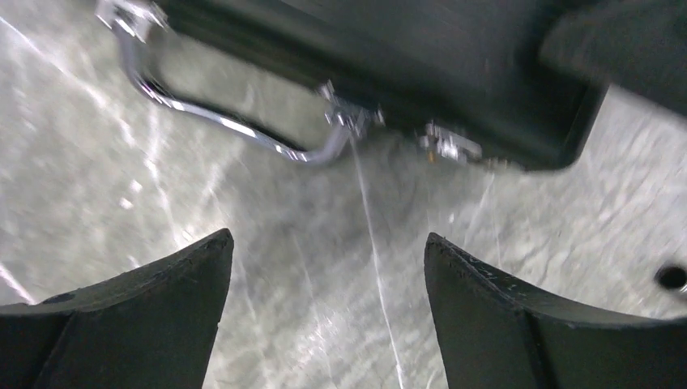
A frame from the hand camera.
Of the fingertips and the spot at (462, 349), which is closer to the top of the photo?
the fingertips
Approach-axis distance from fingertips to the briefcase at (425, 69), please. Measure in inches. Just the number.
1.6
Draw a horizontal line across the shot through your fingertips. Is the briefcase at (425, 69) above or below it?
above
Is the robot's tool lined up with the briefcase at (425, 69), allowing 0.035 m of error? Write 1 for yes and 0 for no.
0
